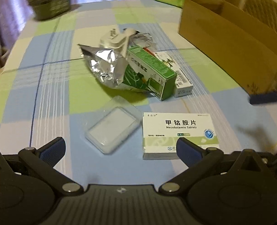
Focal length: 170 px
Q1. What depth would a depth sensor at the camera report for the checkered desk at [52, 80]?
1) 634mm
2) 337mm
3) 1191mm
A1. 2) 337mm

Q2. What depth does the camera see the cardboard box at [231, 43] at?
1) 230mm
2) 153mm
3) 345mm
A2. 3) 345mm

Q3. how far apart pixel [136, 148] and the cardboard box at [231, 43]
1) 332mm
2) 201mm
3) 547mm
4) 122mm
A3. 1) 332mm

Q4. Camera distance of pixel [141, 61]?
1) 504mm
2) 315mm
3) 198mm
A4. 2) 315mm

